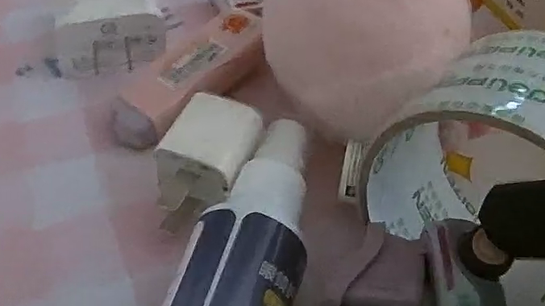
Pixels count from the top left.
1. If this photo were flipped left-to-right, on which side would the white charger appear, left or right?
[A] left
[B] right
[B] right
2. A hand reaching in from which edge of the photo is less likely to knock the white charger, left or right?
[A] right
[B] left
[A] right
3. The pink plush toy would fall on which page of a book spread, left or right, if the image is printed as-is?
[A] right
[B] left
[A] right
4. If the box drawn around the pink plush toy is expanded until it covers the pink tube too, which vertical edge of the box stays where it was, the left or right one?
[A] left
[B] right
[B] right
